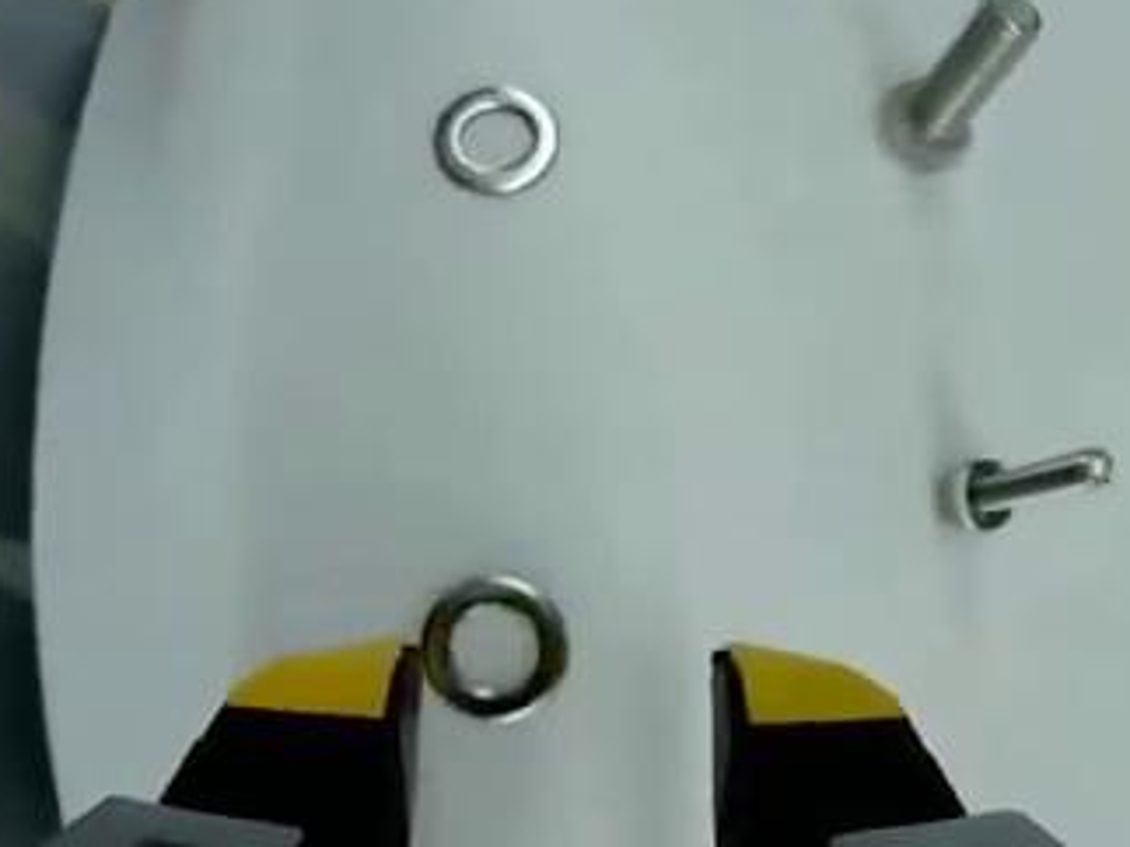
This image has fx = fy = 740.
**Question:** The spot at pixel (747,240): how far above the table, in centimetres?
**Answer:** 0.0 centimetres

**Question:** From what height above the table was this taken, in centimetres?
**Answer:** 18.5 centimetres

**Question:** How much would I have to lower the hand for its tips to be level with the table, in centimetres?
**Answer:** 4.6 centimetres

